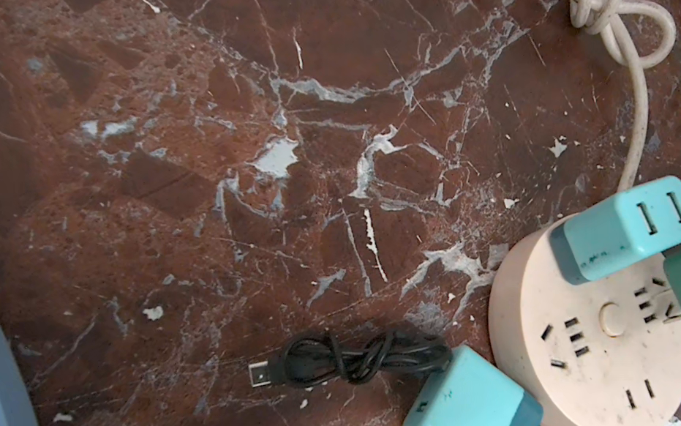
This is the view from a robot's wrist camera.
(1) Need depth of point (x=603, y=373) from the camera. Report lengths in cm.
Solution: The depth is 20.0 cm.
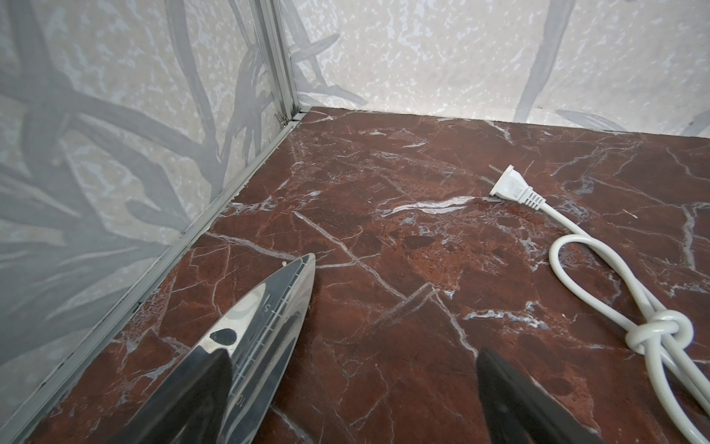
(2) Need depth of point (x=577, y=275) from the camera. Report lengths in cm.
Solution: The depth is 19.6 cm.
